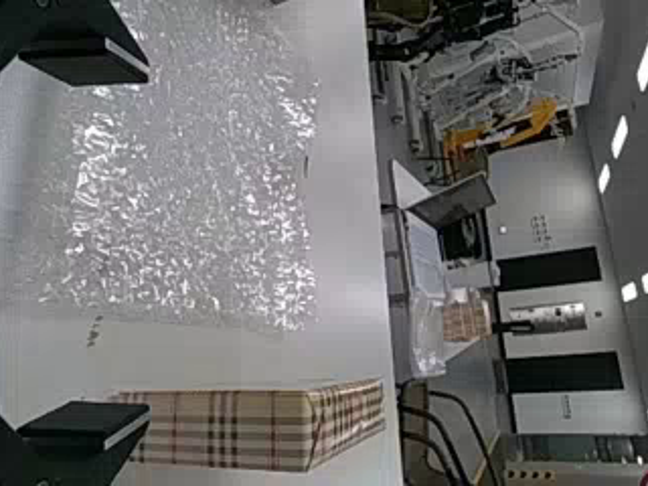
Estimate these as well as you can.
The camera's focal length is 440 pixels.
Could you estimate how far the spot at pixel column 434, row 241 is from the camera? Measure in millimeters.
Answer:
1461
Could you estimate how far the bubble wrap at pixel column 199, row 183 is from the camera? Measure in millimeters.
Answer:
291
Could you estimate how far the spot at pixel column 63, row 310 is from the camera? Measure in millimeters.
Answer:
213
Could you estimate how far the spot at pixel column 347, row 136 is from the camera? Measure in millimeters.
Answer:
615
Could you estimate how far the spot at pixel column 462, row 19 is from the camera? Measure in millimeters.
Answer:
3058
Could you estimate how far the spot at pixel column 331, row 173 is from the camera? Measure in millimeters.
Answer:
540
